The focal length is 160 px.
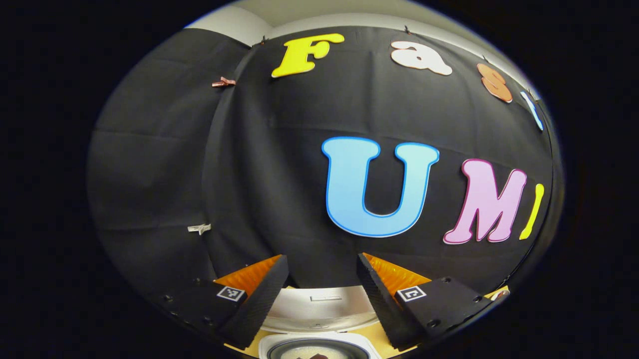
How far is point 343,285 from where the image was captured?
0.423 meters

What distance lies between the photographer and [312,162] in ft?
1.555

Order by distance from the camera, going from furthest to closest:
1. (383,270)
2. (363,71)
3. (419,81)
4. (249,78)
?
(249,78) > (363,71) > (419,81) > (383,270)

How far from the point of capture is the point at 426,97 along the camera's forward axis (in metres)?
0.332

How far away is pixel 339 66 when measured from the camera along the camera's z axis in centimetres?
41.2

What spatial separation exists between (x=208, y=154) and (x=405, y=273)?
71.1cm

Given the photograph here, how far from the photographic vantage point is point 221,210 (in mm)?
547

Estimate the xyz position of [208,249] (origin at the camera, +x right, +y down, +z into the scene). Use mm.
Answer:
(-506, 338, 525)

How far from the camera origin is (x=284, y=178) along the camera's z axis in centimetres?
49.4

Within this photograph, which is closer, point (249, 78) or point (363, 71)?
point (363, 71)

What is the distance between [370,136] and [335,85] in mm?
232

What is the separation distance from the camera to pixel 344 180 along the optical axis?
44.0 cm

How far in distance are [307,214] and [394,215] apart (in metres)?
0.251

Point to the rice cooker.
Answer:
(319,344)

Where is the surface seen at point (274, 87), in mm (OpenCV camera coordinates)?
(-179, -419, 492)

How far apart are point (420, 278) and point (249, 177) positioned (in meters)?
0.558

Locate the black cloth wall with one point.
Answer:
(279, 174)

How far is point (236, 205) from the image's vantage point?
1.781 ft

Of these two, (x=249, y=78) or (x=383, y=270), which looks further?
(x=249, y=78)
